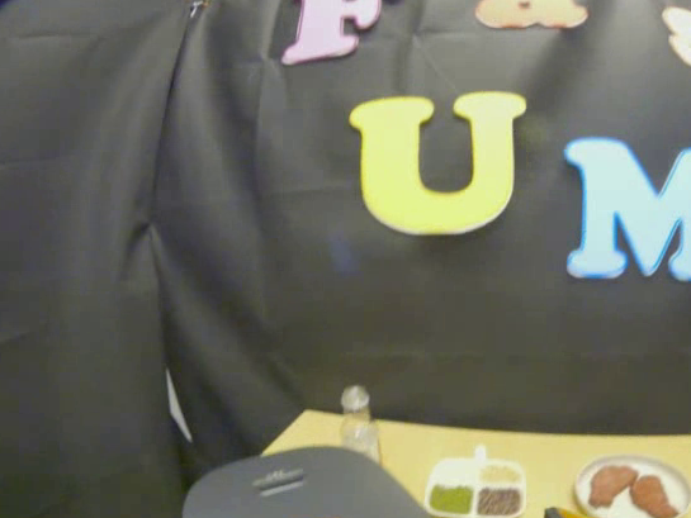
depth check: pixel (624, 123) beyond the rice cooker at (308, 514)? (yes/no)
yes
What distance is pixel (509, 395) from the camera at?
30.1 inches
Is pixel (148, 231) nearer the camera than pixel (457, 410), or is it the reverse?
pixel (457, 410)
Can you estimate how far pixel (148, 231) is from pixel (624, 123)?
45.6 inches
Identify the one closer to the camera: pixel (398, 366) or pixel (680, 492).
pixel (680, 492)
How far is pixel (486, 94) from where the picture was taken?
29.7 inches
